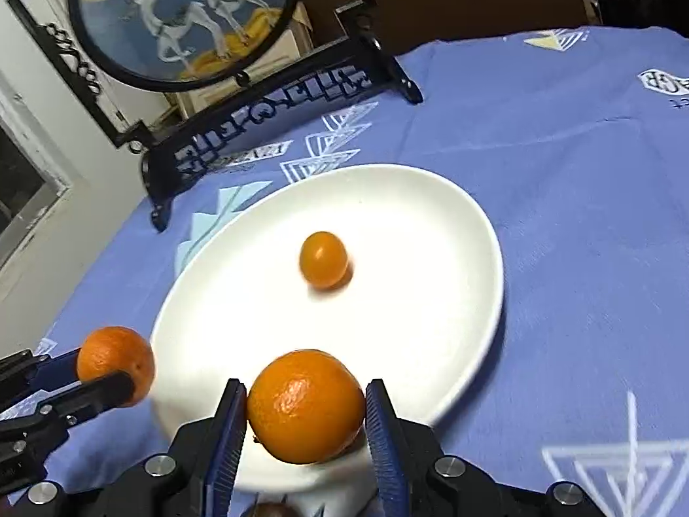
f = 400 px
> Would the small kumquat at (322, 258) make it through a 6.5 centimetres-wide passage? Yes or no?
Yes.
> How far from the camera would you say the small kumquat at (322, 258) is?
Roughly 26.9 centimetres from the viewpoint.
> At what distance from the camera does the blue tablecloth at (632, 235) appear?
The camera is 19.8 centimetres from the blue tablecloth at (632, 235).
